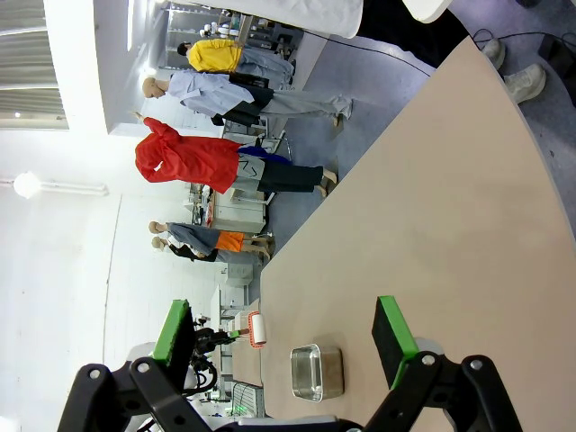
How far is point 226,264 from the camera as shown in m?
5.356

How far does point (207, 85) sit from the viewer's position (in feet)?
7.317

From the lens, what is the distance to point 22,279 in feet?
12.323

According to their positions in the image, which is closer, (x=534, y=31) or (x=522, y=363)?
(x=522, y=363)

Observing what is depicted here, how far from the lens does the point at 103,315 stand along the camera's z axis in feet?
13.883

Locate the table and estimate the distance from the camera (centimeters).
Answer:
(432, 226), 44.9 centimeters

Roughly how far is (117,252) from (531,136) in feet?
17.286

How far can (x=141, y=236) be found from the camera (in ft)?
15.922

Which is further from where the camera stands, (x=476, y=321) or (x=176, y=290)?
(x=176, y=290)

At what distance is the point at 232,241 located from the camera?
4.647 metres

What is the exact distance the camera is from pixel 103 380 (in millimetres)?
79

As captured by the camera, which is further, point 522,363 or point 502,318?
point 502,318

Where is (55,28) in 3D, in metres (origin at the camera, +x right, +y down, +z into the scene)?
(-2.208, -1.810, 2.102)

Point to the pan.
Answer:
(317, 371)

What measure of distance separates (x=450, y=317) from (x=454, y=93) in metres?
0.319

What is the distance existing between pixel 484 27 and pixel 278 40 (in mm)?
3324

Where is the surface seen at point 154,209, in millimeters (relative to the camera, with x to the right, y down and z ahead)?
(-2233, -185, 5070)

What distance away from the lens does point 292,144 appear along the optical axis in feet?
12.634

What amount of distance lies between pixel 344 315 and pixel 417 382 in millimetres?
607
